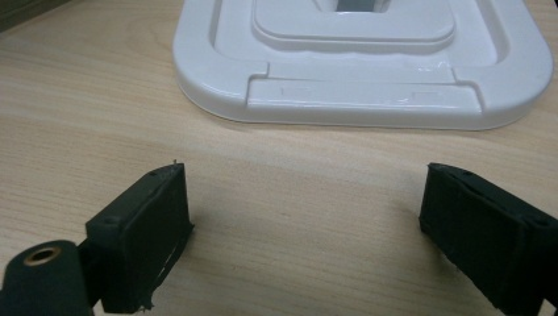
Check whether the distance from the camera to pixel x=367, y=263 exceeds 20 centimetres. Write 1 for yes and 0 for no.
0
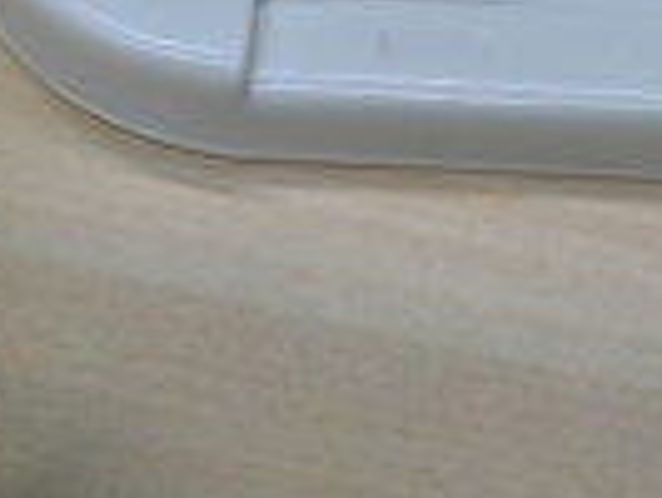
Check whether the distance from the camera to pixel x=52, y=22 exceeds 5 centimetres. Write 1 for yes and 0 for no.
1
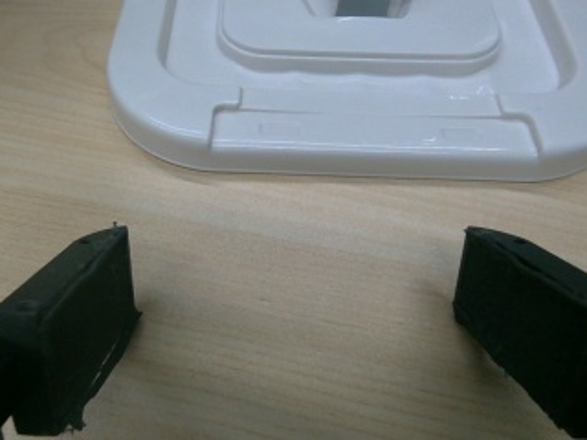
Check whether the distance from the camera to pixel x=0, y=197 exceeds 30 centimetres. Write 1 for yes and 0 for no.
0
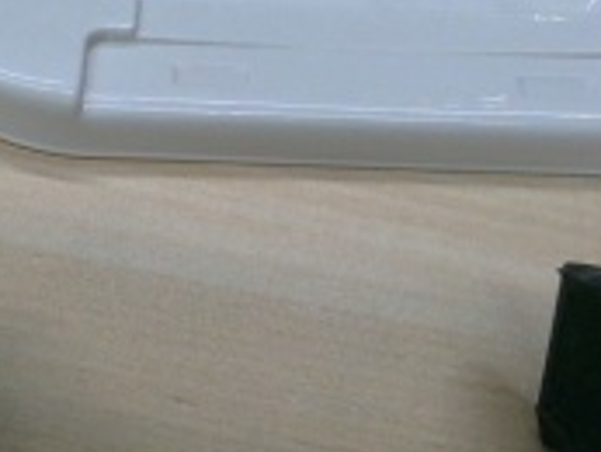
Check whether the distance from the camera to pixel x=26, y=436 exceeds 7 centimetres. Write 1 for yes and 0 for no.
1
